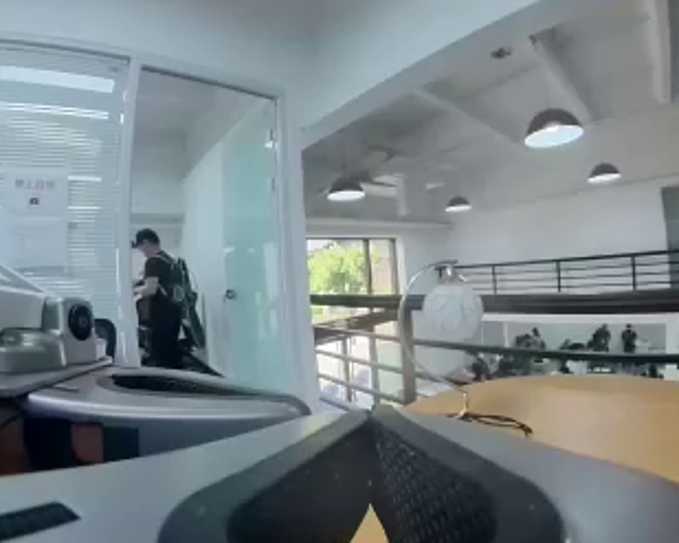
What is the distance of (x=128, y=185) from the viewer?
151.5 centimetres

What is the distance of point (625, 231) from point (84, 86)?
701.2cm

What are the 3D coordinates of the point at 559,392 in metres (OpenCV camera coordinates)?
(0.624, 0.360, 0.815)

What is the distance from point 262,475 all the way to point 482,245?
6884 millimetres

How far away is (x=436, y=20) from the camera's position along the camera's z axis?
132.5cm

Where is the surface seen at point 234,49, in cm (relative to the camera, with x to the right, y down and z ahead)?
(-69.5, -139.0, 181.3)

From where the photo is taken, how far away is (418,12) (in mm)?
1397

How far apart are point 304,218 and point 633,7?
403.8 cm

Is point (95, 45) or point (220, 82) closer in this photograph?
point (95, 45)

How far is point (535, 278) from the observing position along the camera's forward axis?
5693 mm

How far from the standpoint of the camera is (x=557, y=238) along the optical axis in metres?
5.40

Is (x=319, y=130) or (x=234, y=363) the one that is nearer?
(x=319, y=130)

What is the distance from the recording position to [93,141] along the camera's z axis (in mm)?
1408

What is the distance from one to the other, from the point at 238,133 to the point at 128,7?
119.4cm

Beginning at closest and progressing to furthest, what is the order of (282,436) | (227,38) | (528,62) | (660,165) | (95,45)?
(282,436) → (95,45) → (227,38) → (528,62) → (660,165)

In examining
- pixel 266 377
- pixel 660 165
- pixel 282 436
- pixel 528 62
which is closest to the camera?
pixel 282 436

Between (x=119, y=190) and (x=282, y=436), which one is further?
(x=119, y=190)

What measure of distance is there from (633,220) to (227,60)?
6.32 meters

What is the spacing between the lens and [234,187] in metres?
2.53

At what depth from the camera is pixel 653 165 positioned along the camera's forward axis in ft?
12.96

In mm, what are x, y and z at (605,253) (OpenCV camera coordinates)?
(4706, -249, 4836)

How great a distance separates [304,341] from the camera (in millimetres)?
2069

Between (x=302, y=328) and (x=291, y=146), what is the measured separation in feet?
3.89
